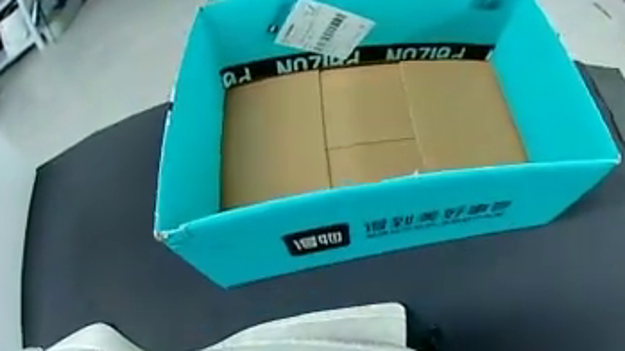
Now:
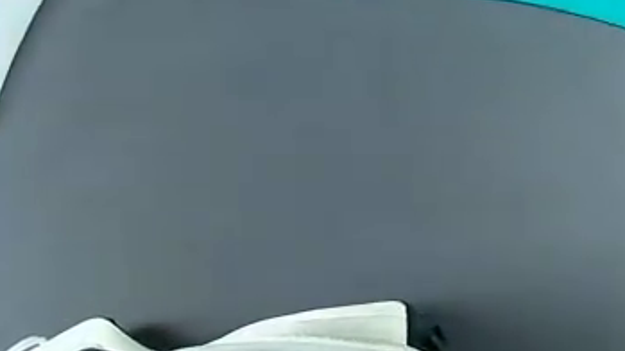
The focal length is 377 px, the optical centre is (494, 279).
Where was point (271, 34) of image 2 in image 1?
[187, 338]
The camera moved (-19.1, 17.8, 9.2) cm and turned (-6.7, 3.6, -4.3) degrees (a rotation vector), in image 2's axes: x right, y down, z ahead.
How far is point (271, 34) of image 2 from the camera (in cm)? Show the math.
In image 1: (187, 338)
Lens distortion: too large to triangulate
Depth ≈ 19.1 cm
